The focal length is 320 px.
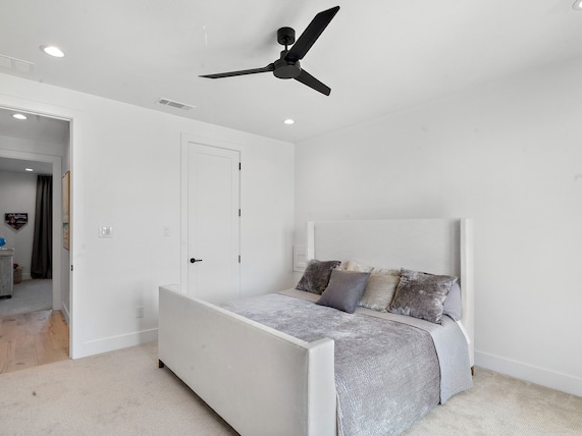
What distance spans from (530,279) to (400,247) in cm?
109

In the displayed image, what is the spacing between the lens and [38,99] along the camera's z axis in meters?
2.89

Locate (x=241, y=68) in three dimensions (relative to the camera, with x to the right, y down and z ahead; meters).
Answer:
(-0.42, -1.24, 2.66)

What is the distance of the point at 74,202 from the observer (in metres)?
3.11

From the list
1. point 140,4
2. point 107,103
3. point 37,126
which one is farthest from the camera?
point 37,126

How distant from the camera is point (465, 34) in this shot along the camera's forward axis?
2.17m

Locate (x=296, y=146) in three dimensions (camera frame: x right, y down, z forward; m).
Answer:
(0.08, -1.12, 5.00)

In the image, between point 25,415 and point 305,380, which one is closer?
point 305,380

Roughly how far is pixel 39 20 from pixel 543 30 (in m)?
3.27

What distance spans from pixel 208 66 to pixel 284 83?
2.24 ft

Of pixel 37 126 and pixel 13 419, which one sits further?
pixel 37 126

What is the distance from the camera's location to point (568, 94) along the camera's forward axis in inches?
99.0

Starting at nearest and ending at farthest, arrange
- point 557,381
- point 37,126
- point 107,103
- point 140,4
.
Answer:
point 140,4
point 557,381
point 107,103
point 37,126

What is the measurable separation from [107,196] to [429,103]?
347cm

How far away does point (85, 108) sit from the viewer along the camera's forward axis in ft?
10.4

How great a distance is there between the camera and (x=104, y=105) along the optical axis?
327cm

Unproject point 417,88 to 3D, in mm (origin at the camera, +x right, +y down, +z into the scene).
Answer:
(1185, -1219, 3008)

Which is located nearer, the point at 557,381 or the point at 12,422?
the point at 12,422

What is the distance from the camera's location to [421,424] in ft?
6.85

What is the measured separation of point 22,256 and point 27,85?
21.3ft

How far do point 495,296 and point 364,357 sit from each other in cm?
171

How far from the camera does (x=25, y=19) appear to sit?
201cm

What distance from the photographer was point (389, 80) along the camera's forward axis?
9.40 feet
